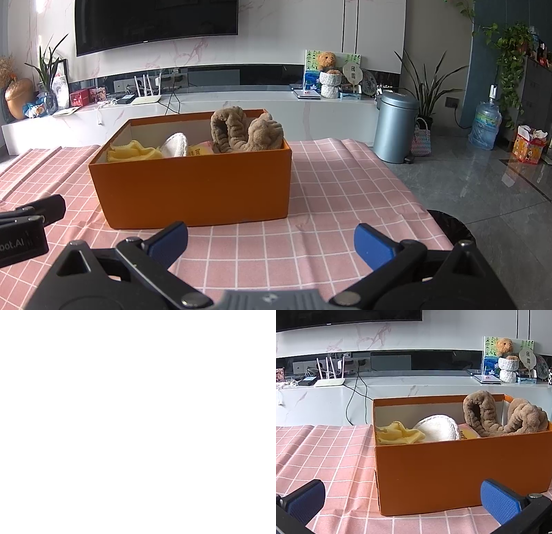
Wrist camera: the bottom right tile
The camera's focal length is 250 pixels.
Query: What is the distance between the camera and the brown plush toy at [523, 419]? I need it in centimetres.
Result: 39.2 centimetres.
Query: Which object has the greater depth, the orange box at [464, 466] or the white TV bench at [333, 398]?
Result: The white TV bench.
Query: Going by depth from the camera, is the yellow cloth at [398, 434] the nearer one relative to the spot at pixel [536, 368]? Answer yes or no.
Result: Yes.
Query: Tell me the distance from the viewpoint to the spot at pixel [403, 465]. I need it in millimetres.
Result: 320 millimetres.
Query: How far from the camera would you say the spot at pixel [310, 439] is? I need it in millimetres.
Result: 583 millimetres.
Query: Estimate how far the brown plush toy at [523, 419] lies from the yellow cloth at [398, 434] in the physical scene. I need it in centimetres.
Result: 21.0 centimetres.
